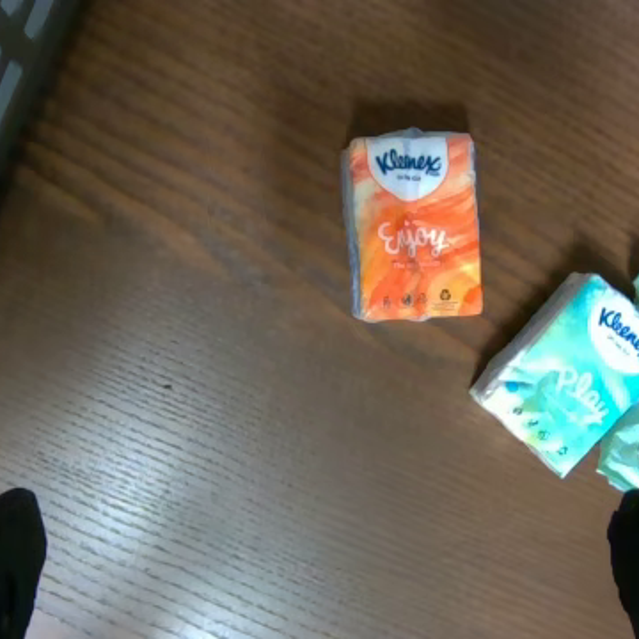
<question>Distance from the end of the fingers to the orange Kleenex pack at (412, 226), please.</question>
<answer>6.2 inches</answer>
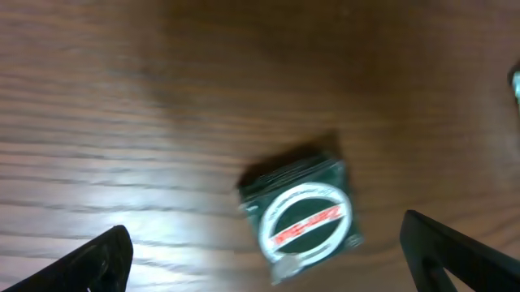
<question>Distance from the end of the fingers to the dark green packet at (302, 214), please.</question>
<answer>2.6 inches</answer>
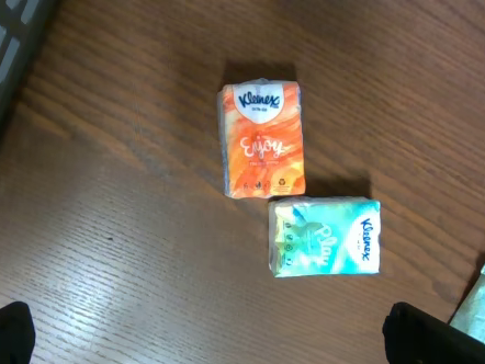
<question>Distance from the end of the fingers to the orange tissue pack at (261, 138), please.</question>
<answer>6.2 inches</answer>
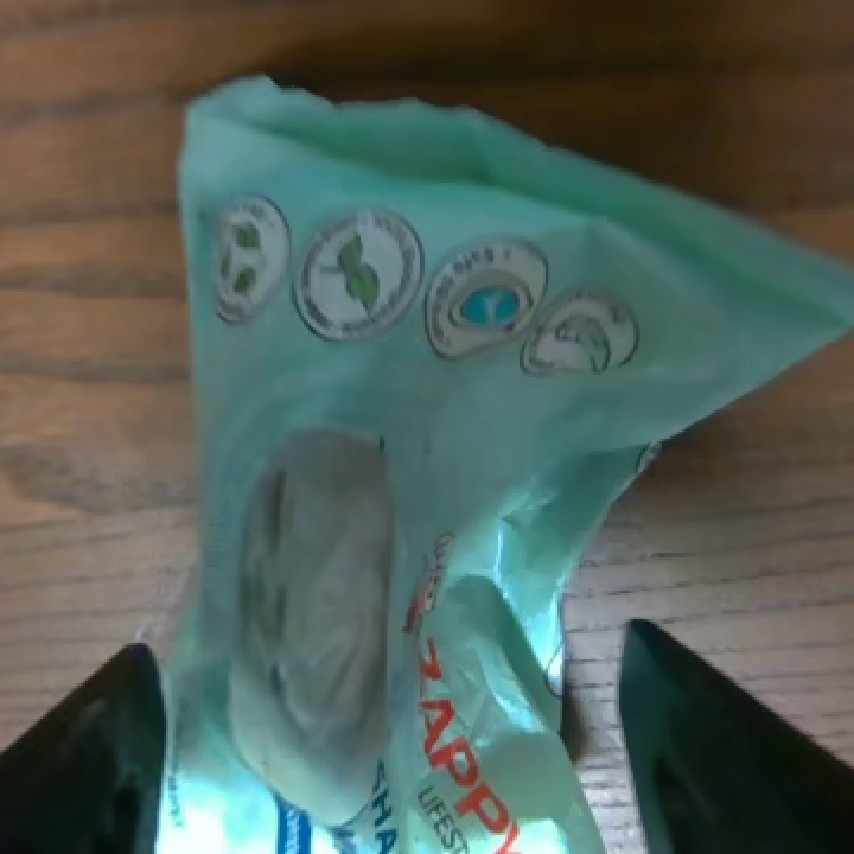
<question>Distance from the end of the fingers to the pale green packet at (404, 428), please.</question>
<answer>1.4 inches</answer>
